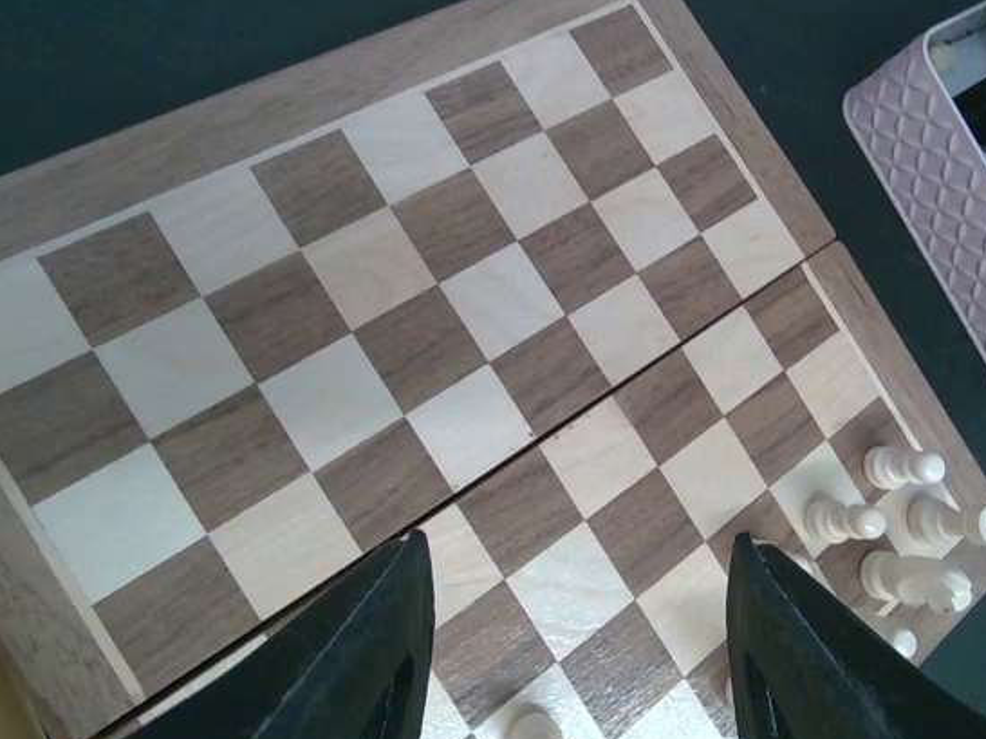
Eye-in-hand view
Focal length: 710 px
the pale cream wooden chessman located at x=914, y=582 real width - 1.6 centimetres.
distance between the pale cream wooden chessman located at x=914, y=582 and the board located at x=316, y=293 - 21.0 centimetres.
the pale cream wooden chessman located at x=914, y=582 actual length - 3.7 centimetres.
